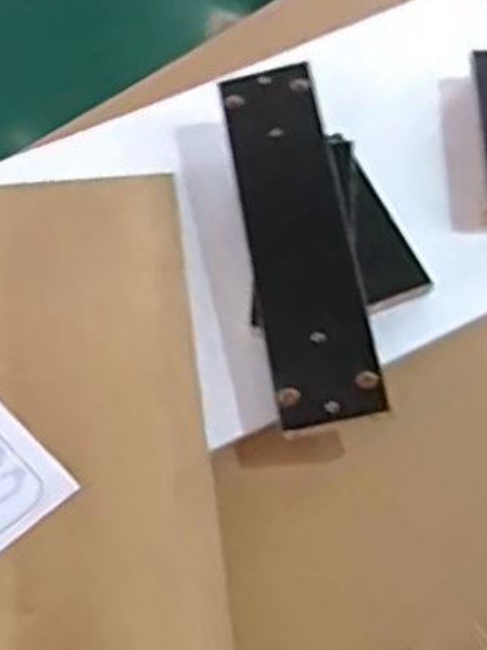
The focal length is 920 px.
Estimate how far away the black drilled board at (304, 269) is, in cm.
80.2
